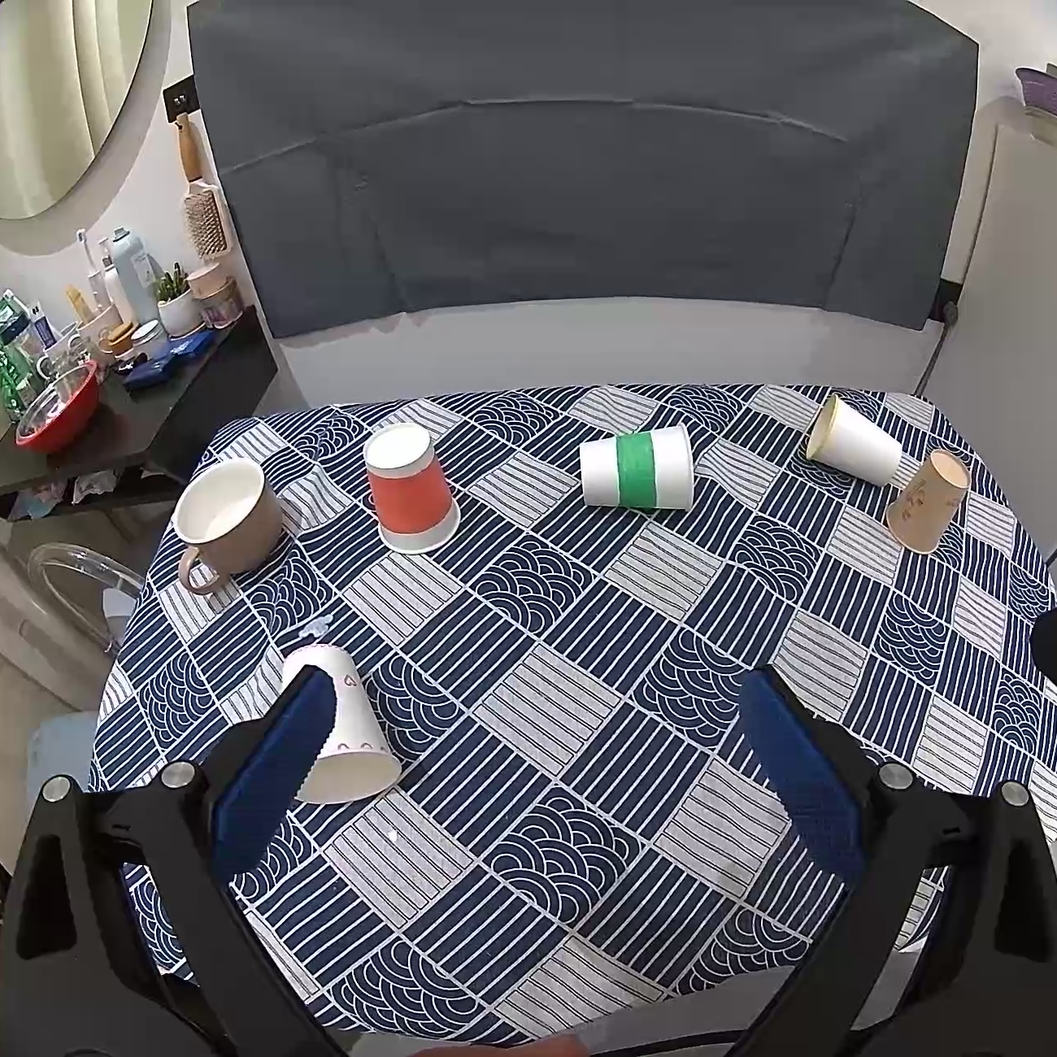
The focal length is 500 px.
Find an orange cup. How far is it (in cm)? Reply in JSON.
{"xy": [415, 508], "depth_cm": 38.4}
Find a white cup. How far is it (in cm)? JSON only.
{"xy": [357, 765], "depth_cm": 25.6}
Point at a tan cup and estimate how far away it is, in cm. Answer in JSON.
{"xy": [221, 501], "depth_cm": 40.4}
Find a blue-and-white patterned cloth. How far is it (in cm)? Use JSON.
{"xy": [583, 846], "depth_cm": 26.4}
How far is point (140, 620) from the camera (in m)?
0.36
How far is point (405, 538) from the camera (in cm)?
40.3
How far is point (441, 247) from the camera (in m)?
0.62
